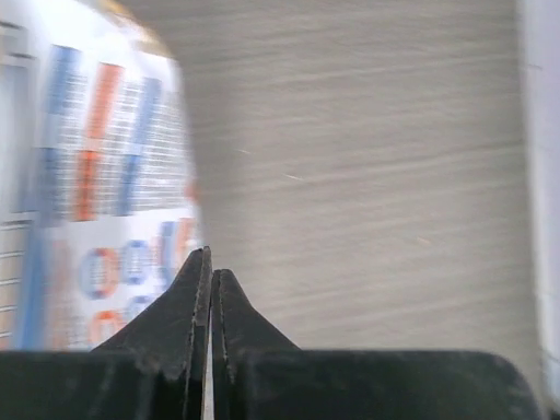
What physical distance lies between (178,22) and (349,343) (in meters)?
0.325

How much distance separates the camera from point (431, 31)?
458 mm

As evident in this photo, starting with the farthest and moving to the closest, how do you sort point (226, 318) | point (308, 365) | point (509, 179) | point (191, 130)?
point (509, 179) → point (191, 130) → point (226, 318) → point (308, 365)

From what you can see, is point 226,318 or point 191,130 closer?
point 226,318

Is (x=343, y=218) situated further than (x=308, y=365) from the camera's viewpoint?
Yes

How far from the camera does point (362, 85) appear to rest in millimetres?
442

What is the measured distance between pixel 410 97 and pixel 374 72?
0.042m

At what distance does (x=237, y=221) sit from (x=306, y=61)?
153mm

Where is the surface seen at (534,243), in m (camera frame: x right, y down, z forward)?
(0.248, 0.033, 0.496)

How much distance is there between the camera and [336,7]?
1.418 ft

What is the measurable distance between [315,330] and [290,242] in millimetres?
86

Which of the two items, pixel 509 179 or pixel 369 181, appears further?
pixel 509 179

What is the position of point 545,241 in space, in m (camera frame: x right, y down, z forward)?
(0.260, 0.031, 0.499)

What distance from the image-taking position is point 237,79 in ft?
1.348

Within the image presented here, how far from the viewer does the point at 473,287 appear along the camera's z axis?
1.573 feet

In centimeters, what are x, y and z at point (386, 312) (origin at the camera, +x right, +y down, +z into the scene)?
(9.8, 9.6, 45.6)

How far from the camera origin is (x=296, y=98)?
0.426 metres

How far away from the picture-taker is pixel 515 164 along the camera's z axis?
1.597 ft

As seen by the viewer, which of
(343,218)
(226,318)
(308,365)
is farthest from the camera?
(343,218)

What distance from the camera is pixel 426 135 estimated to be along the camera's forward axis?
0.461m

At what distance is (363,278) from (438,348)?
105 millimetres

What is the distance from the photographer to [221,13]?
405 mm

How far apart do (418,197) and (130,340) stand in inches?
16.08
